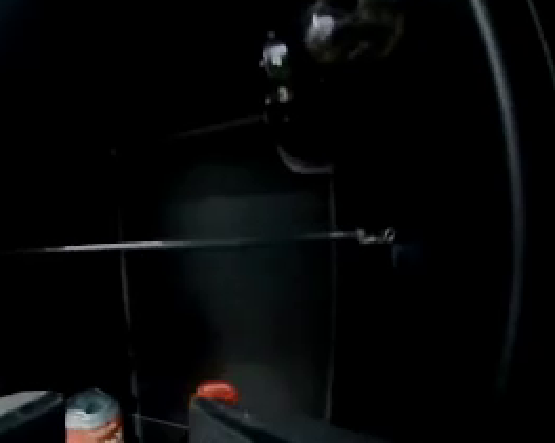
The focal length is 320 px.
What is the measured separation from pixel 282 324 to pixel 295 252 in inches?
3.48

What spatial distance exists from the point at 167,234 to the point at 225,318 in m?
0.136

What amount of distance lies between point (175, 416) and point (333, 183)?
1.286 ft

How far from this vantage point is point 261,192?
392 millimetres

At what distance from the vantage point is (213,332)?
1.331ft

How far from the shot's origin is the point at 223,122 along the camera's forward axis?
38.8 centimetres

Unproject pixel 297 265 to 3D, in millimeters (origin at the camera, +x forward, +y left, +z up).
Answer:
(391, -24, -51)

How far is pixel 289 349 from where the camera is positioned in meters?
0.395

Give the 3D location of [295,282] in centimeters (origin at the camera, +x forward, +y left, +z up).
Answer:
(39.2, -2.2, -7.1)

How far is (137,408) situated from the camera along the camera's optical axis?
42.1 cm

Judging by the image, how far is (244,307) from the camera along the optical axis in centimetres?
40.0

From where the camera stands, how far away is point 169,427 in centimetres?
42.0

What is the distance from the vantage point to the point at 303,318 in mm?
391

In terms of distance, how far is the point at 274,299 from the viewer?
395 millimetres

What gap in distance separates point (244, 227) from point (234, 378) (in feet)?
0.666

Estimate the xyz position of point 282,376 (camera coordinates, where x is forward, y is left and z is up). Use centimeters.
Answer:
(39.7, -1.7, -19.4)
